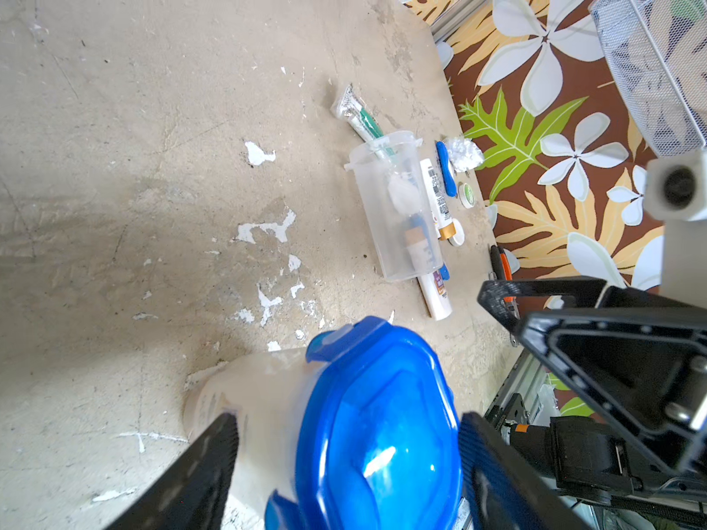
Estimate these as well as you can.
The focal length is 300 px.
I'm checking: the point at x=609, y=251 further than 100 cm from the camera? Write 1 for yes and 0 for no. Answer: 0
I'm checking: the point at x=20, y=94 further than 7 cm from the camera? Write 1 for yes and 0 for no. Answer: 1
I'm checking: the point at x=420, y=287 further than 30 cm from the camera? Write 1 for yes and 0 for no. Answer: 1
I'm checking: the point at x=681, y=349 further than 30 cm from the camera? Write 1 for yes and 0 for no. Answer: 0
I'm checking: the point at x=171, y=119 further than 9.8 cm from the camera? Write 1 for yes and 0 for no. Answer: 1
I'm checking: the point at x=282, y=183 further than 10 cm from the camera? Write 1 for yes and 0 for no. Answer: 1
